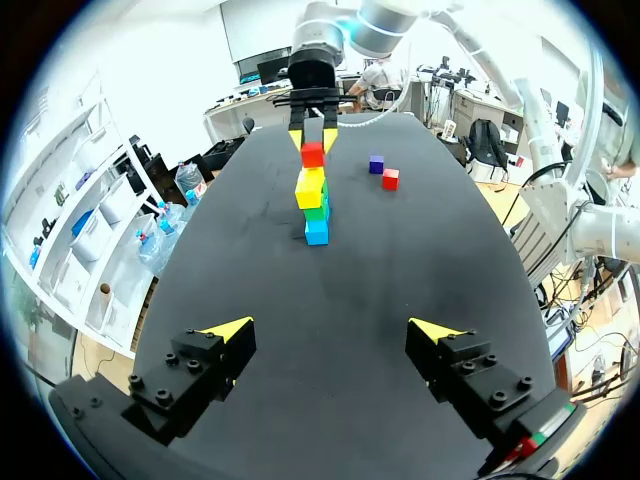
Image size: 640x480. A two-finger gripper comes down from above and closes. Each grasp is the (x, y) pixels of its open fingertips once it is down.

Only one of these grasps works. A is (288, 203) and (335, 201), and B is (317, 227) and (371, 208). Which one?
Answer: A

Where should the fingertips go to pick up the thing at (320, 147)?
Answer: [[289, 171], [339, 167]]

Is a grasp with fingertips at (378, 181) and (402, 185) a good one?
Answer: Yes

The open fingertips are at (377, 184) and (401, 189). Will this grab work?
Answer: Yes

